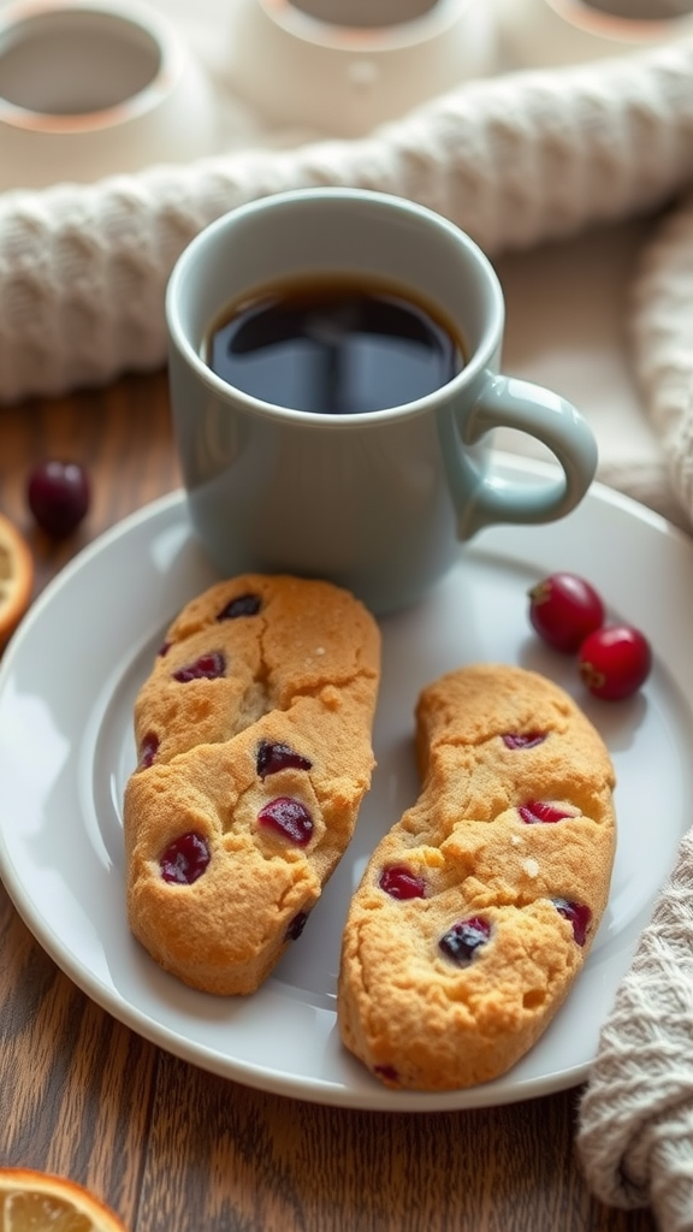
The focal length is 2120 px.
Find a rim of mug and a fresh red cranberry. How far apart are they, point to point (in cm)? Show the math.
Rim of mug: at (326, 416), depth: about 50.5 cm
Fresh red cranberry: at (564, 610), depth: about 54.3 cm
Gap across the image: about 7.7 cm
Depth gap = 54.3 - 50.5 = 3.8 cm
Straight-line distance = sqrt(gap across the image^2 + depth gap^2) = sqrt(7.7^2 + 3.8^2) = 8.6 cm
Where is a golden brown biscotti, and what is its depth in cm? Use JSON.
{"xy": [479, 882], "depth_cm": 47.4}
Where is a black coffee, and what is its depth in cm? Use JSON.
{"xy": [333, 347], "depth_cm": 55.6}
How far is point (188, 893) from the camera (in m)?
0.472
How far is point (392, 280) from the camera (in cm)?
55.8
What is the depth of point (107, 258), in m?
0.598
